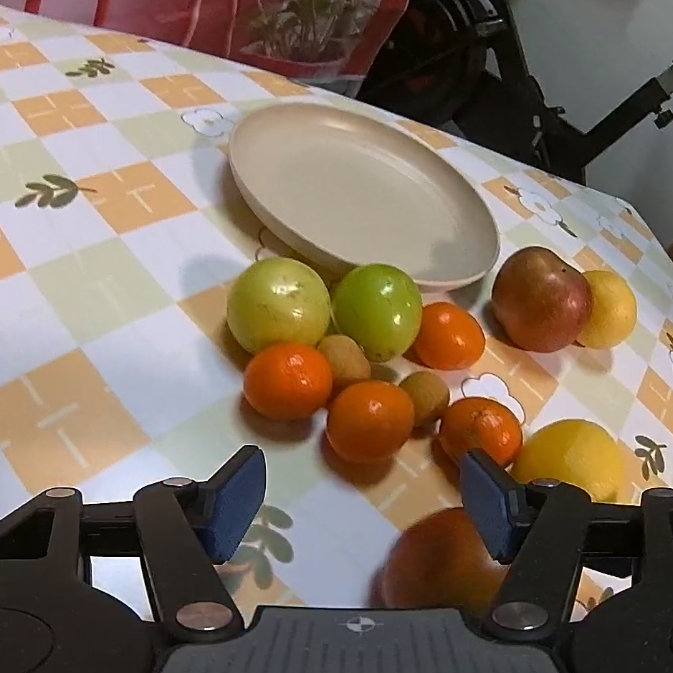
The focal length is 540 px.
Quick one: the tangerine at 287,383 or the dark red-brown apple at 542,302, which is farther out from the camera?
The dark red-brown apple

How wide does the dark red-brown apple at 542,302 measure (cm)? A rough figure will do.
6 centimeters

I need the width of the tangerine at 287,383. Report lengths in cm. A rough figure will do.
4 centimeters

